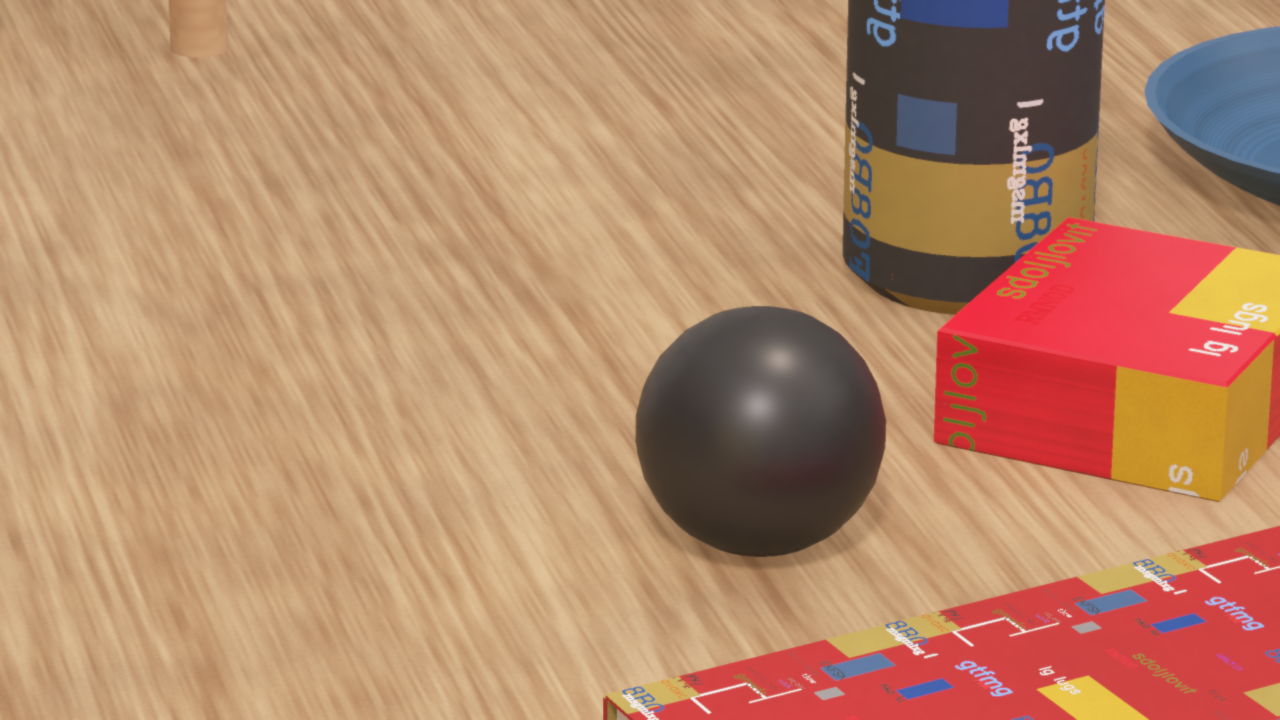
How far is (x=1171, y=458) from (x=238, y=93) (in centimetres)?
36.7

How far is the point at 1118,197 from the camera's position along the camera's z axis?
1185mm

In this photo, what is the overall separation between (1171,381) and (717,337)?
11.5 cm

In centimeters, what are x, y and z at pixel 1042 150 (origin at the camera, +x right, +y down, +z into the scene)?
(10.2, -5.3, 108.7)

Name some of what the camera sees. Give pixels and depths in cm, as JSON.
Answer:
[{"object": "box", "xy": [1119, 360], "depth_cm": 100.3}]

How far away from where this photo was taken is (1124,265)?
3.470ft

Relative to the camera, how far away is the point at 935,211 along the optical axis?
1.09 metres

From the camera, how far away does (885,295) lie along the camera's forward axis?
1.11 metres

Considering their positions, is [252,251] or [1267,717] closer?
[1267,717]

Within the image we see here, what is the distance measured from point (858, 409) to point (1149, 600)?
77 mm

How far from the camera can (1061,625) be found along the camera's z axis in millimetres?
925

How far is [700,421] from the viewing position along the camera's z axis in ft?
3.10

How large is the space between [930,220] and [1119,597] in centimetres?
18.1

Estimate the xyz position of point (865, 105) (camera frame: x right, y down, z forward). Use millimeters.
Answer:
(58, -65, 1096)

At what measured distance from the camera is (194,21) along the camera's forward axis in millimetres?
1285

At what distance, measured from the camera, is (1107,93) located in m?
1.26

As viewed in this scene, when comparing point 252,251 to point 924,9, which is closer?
point 924,9
